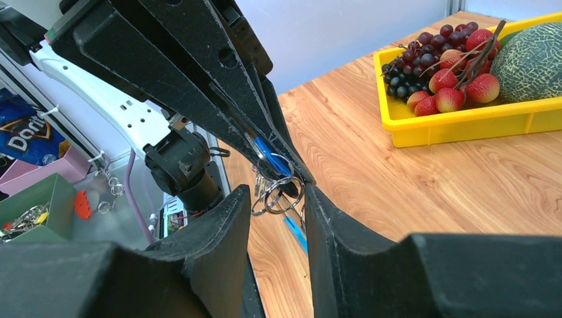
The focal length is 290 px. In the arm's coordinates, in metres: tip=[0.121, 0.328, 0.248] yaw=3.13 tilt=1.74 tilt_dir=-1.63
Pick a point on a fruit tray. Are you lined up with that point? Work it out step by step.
Fruit tray: pixel (527, 117)
Going straight down, the gripper lands: below the image
Offset right in the image ~ 0.294 m
Offset up in the image ~ 0.222 m
Image right, in the arm's axes = (cos(yaw), sin(yaw)) = (cos(3.13), sin(3.13)) = (-1.000, 0.012)
Image up, in the arm's axes = (-sin(yaw), cos(yaw)) = (-0.012, -1.000)
Move = offset right * image right + offset up * image up = 0.294 * (-1.000, 0.012) + 0.222 * (-0.012, -1.000) = (-0.297, -0.218) m
Target = tip + move = (0.121, 0.328) + (-0.297, -0.218) = (-0.176, 0.110) m
Distance to move = sqrt((-0.297)**2 + (-0.218)**2) = 0.368 m
Lined up (within 0.02 m)? 0.368 >= 0.02, so no
